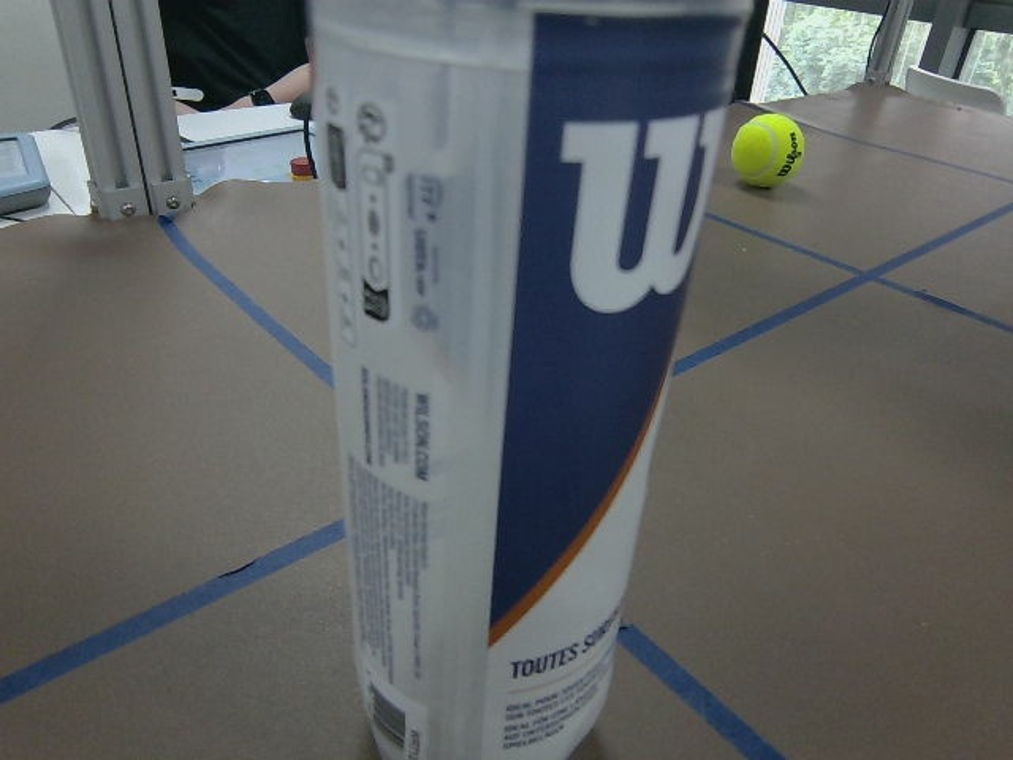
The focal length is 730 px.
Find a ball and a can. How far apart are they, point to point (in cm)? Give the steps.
Ball: pixel (768, 146), depth ≈ 68.9 cm
Can: pixel (518, 151), depth ≈ 10.6 cm
Gap across the image ≈ 30.8 cm
Depth gap = 68.9 − 10.6 = 58.3 cm
Total distance = √(gap across the image² + depth gap²) = √(30.8² + 58.3²) = 65.9 cm
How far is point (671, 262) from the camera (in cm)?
12.7
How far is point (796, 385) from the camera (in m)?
0.417
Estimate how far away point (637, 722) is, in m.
0.237
